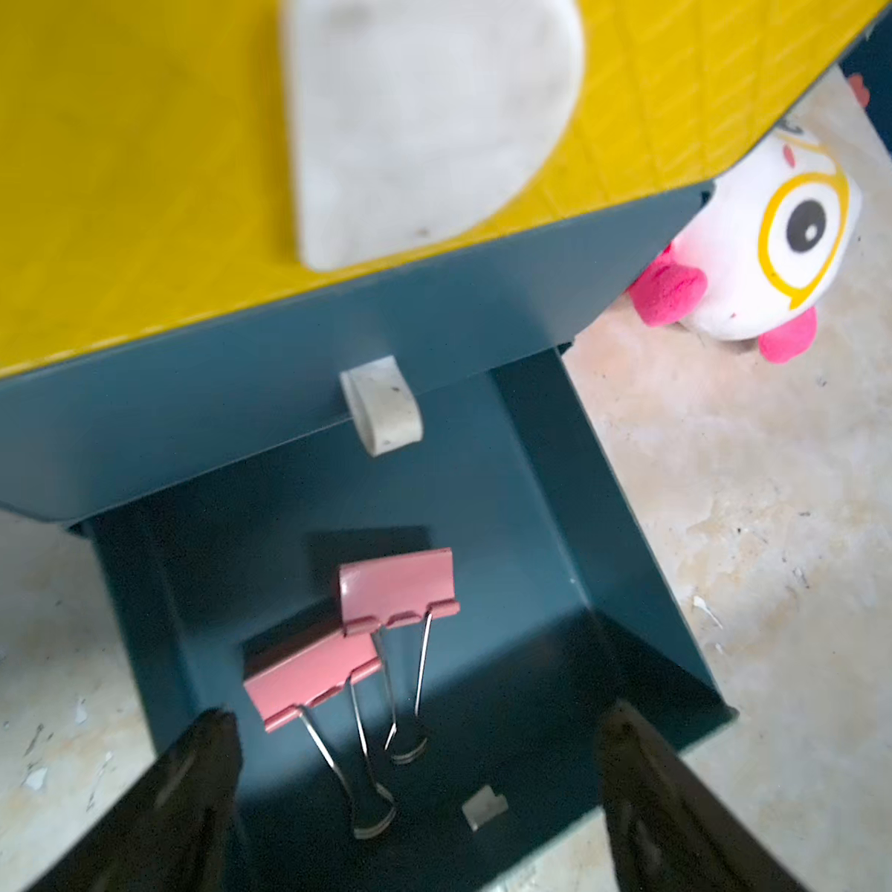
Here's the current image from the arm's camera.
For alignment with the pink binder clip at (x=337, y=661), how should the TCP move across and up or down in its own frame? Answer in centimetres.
left by 3.6 / down by 7.2
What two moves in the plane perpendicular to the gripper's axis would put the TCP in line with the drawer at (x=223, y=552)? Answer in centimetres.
left by 9.0 / down by 4.9
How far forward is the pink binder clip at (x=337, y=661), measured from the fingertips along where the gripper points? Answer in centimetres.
7.9
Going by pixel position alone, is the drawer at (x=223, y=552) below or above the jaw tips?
above
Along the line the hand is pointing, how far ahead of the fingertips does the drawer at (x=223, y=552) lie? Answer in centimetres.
11.4
